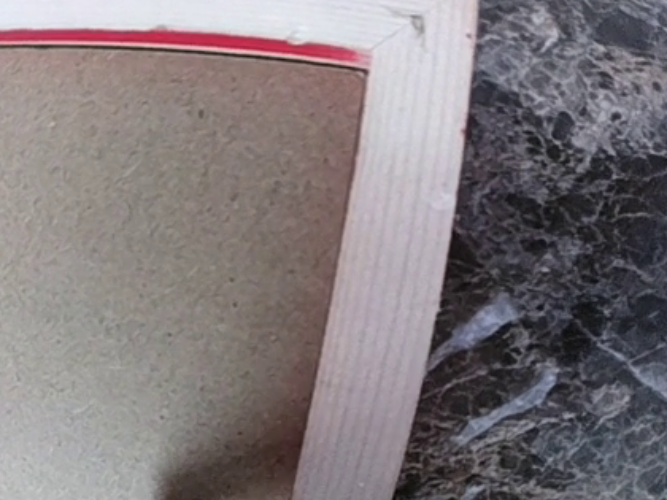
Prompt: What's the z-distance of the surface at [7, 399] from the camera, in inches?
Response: 3.8 in

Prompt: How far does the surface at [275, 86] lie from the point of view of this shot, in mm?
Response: 95 mm

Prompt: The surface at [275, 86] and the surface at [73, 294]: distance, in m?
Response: 0.055 m

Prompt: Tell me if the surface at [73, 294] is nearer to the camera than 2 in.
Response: Nope

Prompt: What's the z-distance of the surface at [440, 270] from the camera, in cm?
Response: 8.3 cm

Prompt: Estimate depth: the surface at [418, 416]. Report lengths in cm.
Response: 10.0 cm

